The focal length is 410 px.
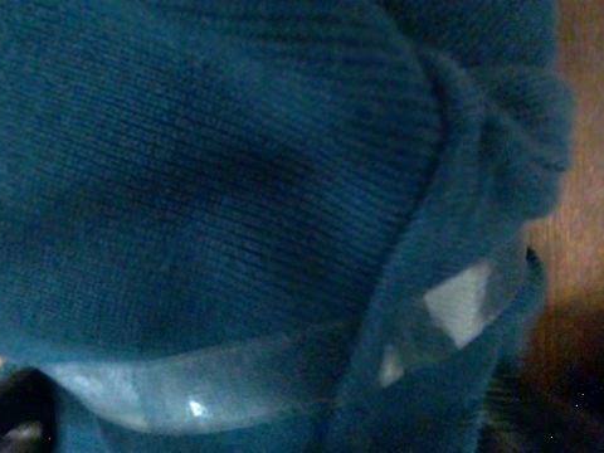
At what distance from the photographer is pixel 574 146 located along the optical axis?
12.2 centimetres

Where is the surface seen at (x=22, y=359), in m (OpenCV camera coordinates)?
(-0.052, 0.025, 0.070)

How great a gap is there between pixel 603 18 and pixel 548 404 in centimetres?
10.0

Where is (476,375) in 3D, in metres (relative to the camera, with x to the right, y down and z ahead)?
(0.035, 0.030, 0.085)

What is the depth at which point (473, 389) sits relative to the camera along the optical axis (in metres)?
0.085

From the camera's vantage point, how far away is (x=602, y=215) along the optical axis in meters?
0.131

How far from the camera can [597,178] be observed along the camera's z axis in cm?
12.7

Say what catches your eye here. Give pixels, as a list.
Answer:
- blue knit (149, 176)
- clear band (237, 371)

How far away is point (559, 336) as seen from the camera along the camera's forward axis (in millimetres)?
140

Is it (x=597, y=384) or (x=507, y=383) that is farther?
(x=597, y=384)

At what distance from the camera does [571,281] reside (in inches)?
5.33

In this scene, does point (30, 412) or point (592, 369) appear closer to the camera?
point (30, 412)

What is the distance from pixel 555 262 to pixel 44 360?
0.140 meters

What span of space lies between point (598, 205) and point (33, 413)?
0.515ft

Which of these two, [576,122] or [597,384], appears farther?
[597,384]

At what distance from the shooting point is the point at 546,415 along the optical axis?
0.068m

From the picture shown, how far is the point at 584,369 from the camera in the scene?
0.145m

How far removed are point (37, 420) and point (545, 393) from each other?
9.6cm
